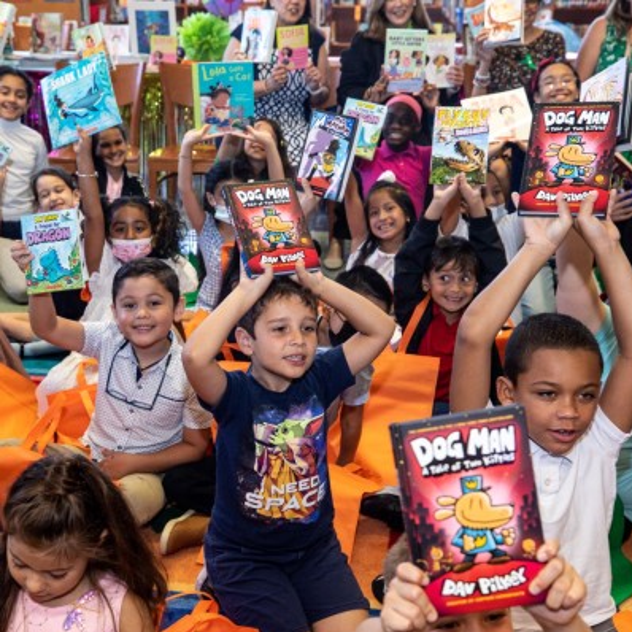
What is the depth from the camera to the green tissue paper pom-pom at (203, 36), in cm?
539.5
